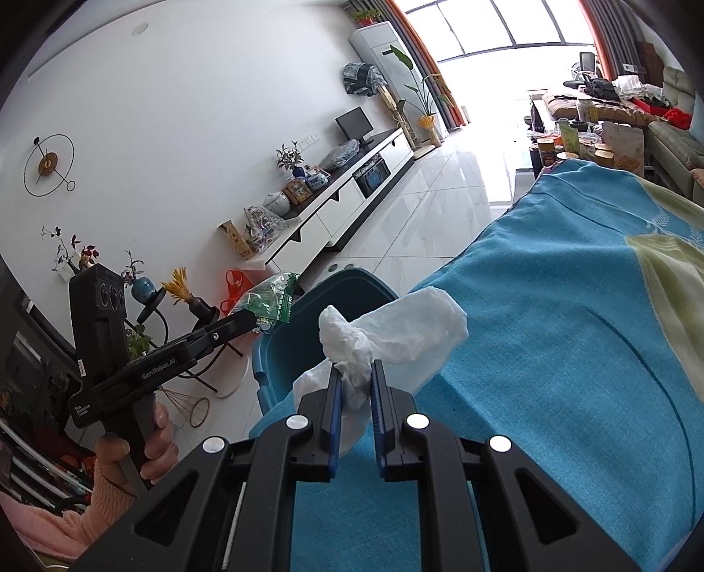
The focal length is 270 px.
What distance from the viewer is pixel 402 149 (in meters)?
2.355

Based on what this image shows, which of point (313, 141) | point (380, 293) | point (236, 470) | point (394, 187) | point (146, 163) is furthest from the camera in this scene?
point (394, 187)

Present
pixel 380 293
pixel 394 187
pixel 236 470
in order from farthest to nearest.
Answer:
pixel 394 187 > pixel 380 293 > pixel 236 470

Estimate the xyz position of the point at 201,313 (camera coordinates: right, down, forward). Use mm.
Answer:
(-864, 53, 1364)

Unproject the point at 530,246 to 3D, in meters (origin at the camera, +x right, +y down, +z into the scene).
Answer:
(0.134, -0.044, 0.170)

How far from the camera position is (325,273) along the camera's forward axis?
1.760 m

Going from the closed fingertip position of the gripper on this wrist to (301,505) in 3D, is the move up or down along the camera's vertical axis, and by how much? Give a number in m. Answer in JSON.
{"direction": "down", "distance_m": 0.085}

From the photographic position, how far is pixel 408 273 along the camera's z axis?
1396mm

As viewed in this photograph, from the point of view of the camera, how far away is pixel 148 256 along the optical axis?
1258mm

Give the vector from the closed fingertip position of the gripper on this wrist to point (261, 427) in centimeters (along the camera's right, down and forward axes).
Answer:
(-7.3, 6.0, 5.8)

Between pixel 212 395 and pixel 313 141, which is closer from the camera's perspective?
pixel 212 395

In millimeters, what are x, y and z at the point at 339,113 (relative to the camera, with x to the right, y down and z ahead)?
(-138, -1873, 2170)

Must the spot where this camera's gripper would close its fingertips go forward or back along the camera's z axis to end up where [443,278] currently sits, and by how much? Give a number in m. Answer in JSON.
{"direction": "forward", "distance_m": 0.070}

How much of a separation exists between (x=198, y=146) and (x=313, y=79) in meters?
1.376

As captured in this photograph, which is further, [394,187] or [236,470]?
[394,187]

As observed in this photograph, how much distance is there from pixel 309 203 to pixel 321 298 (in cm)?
146.5

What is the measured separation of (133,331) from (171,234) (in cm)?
62.6

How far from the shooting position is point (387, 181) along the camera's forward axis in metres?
2.173

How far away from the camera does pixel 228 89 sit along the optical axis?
137.4 cm

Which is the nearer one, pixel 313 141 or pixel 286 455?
pixel 286 455

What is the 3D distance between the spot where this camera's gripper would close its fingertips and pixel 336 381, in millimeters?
29

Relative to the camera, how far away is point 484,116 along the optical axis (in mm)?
2788

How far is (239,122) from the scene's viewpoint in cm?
151.0

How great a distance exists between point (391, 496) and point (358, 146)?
8.354 feet

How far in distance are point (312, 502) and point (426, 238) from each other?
155.3cm

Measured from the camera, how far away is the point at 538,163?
0.761 meters

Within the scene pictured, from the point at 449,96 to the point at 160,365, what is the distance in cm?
372.7
